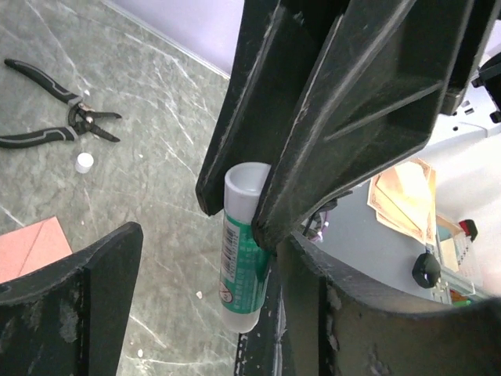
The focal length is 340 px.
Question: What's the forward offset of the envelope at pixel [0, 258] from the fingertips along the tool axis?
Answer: 8.7 cm in the pointing direction.

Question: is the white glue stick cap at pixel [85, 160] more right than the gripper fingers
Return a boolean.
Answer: False

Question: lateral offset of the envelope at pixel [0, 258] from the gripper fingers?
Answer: Close to 23.4 cm left.

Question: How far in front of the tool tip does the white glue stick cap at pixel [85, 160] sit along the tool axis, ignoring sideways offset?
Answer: Approx. 22.3 cm.

